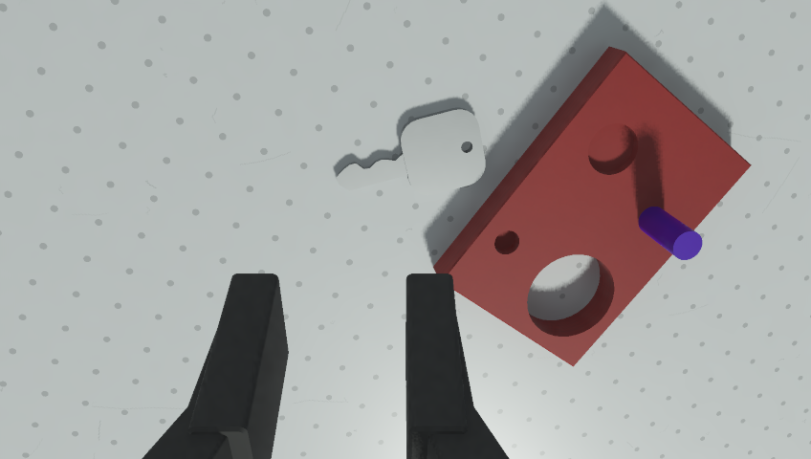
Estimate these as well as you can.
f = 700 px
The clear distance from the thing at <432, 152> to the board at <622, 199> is 0.008 m.
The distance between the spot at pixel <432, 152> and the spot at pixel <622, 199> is 0.068 m.
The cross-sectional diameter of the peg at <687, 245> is 0.010 m.
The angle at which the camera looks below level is 66 deg.
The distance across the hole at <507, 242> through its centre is 0.009 m.
